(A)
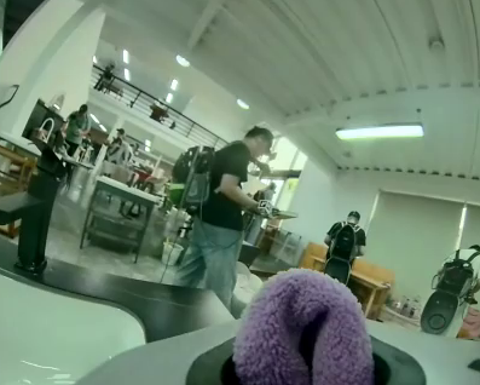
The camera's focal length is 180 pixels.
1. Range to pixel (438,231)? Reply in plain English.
Depth: 195 cm.
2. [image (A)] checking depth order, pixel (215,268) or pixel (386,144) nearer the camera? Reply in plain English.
Pixel (215,268), I think.
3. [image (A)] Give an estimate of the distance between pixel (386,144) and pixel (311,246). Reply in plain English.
Looks like 252 cm.
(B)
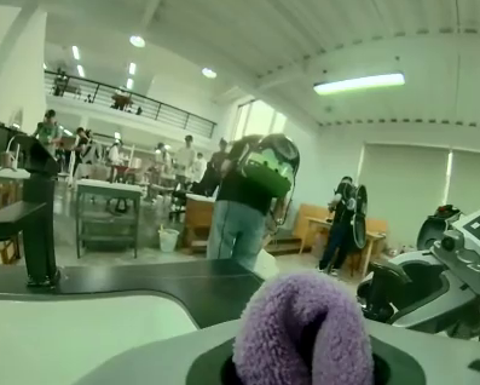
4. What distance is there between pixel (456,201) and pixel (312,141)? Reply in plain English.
It's about 341 cm.
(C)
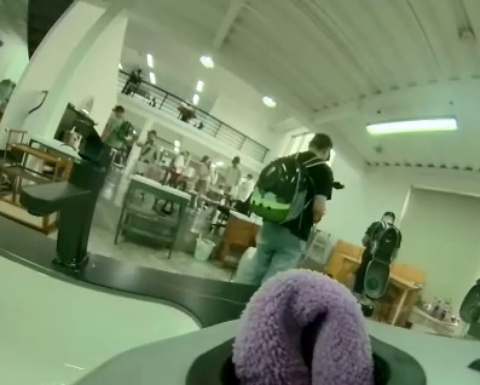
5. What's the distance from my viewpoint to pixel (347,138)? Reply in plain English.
That's 331 cm.
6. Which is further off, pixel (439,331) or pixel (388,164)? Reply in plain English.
Pixel (388,164), it's more distant.
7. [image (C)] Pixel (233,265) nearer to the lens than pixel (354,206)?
Yes
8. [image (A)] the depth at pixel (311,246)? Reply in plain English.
About 359 cm.
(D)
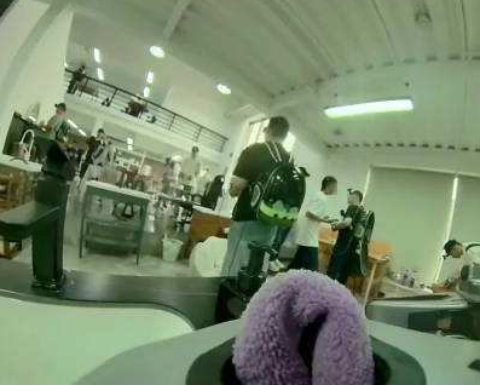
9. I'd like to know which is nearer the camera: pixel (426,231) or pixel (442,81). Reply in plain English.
Pixel (442,81) is closest.
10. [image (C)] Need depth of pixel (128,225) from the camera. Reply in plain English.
Somewhere near 227 cm.
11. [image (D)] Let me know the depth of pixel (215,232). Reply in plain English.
249 cm.
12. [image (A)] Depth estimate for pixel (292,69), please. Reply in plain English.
The depth is 221 cm.
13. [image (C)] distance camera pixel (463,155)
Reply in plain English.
Estimated at 152 cm.
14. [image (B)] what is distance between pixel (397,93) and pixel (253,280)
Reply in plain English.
About 332 cm.
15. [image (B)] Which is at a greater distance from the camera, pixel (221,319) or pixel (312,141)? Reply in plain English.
pixel (312,141)
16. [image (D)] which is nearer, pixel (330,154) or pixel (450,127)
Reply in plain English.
Pretty sure it's pixel (450,127).
